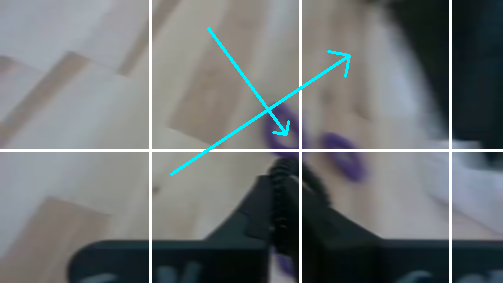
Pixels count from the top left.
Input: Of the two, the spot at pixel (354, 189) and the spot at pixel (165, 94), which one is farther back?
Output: spot at pixel (354, 189)
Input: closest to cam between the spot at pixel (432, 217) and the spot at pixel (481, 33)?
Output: spot at pixel (481, 33)
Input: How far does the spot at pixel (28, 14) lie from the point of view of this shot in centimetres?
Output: 18.4
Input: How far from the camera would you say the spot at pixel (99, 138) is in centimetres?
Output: 17.0
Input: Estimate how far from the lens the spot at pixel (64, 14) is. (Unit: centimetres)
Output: 19.5
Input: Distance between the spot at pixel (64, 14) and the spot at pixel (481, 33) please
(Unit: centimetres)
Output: 26.2
